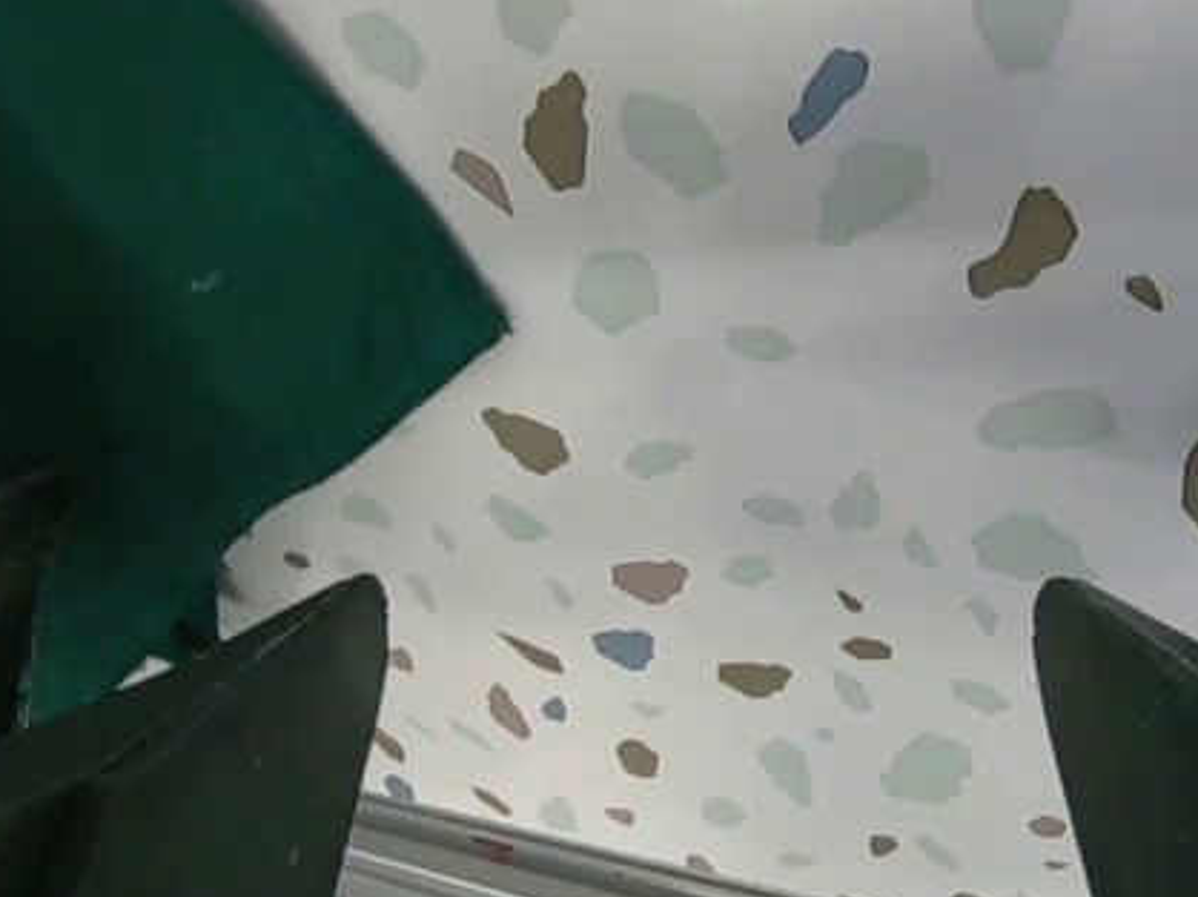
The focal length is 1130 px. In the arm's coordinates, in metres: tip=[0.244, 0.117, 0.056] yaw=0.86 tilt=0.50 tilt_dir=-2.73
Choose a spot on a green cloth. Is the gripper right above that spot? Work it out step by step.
Green cloth: at (67, 253)
Where the gripper would land: (849, 408)
Offset right in the image ≈ -0.159 m
Offset up in the image ≈ 0.003 m
Image right, in the arm's axes = (cos(yaw), sin(yaw)) = (cos(0.86), sin(0.86)) = (0.652, 0.758)
Image up, in the arm's axes = (-sin(yaw), cos(yaw)) = (-0.758, 0.652)
Move = offset right * image right + offset up * image up = -0.159 * (0.652, 0.758) + 0.003 * (-0.758, 0.652) = (-0.106, -0.119) m
New position = tip + move = (0.244, 0.117) + (-0.106, -0.119) = (0.138, -0.002) m
Distance to move = sqrt((-0.106)^2 + (-0.119)^2) = 0.159 m
Lined up (within 0.02 m)? 0.159 >= 0.02, so no
